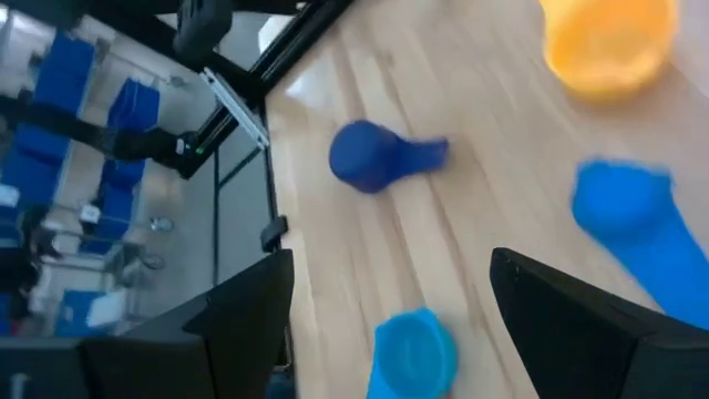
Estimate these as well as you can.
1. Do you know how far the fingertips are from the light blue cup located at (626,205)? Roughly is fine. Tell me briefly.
About 0.19 metres.
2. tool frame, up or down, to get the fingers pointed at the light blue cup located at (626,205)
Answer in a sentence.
It's down in the gripper's frame.
